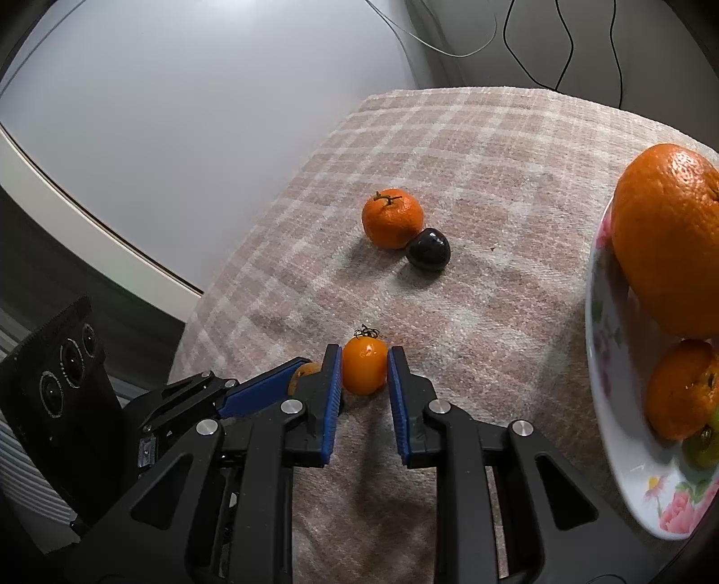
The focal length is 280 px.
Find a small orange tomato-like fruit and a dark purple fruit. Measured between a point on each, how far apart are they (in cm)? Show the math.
Small orange tomato-like fruit: pixel (365, 366), depth ≈ 12.3 cm
Dark purple fruit: pixel (428, 248), depth ≈ 14.3 cm
Offset in the image plane ≈ 6.6 cm
Depth offset = 14.3 - 12.3 = 2.0 cm
Total distance = sqrt(offset in the image plane^2 + depth offset^2) = sqrt(6.6^2 + 2.0^2) = 6.9 cm
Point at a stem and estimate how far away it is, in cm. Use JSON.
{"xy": [388, 199], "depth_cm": 15.5}
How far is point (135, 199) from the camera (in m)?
0.203
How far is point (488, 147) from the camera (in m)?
0.175
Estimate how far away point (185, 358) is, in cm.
23.5
